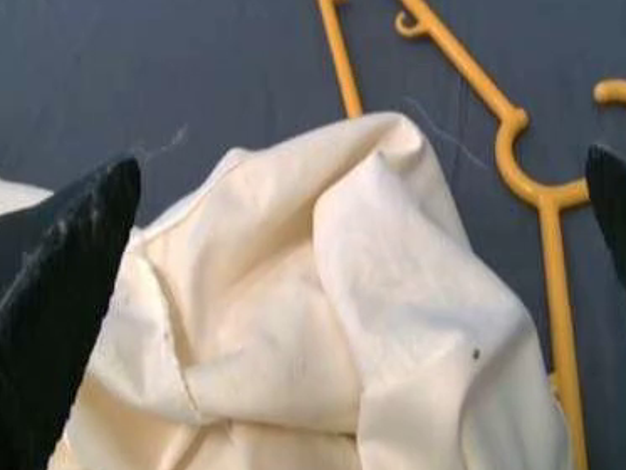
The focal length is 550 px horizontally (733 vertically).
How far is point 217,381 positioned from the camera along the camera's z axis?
20.4 cm

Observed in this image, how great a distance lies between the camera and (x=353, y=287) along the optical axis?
0.221 metres

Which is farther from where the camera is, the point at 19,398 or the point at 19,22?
the point at 19,22

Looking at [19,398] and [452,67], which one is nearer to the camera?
[19,398]

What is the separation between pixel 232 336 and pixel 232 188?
59 millimetres

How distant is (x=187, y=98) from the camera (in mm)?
389

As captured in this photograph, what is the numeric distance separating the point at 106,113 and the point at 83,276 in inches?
12.41

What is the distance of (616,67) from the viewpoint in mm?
387

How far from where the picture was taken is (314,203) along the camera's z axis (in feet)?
0.874

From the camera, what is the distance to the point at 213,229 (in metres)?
0.253

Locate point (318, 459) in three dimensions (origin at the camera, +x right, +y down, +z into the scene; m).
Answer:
(0.002, 0.064, 0.216)

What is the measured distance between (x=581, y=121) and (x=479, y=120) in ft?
0.223

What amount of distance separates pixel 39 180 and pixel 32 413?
311 mm

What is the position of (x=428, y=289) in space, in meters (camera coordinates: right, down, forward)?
(0.045, 0.015, 0.215)

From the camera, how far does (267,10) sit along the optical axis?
440mm

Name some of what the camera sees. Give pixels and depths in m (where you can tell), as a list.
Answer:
- orange hanger (457,89)
- bunched cloth (339,324): 0.220 m

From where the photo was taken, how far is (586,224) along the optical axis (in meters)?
0.322

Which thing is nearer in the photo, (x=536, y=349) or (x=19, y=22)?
(x=536, y=349)
